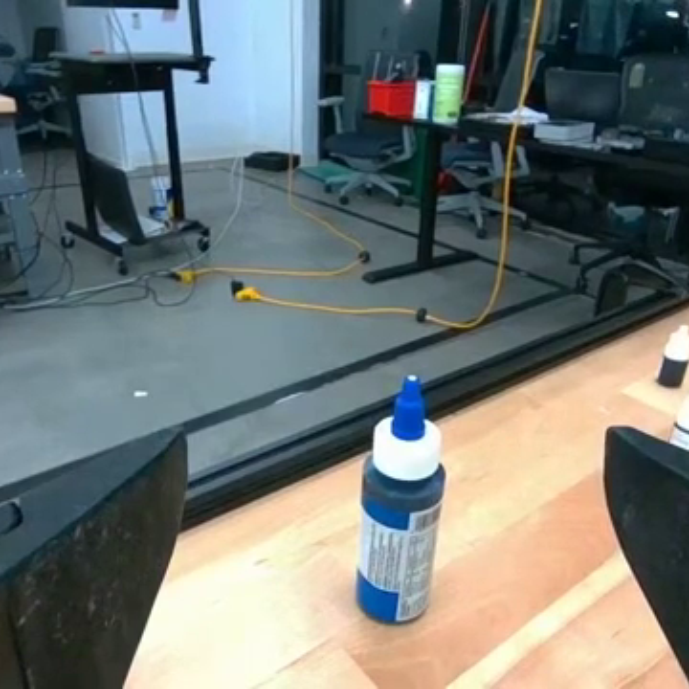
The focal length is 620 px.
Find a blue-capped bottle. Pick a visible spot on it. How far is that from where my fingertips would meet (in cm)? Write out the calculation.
Where the fingertips would meet: pixel (399, 459), depth ≈ 11.0 cm
Blue-capped bottle: pixel (402, 471), depth ≈ 24.4 cm
Forward = object depth − fingertip depth = 24.4 − 11.0 = 13.4 cm
Right of the fingertips ≈ 1.4 cm
Down from the fingertips ≈ 2.8 cm
Distance = √(forward² + right² + down²) = √(13.4² + 1.4² + 2.8²) = 13.8 cm
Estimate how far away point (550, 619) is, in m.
0.285
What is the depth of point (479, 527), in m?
0.339
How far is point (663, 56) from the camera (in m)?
2.925
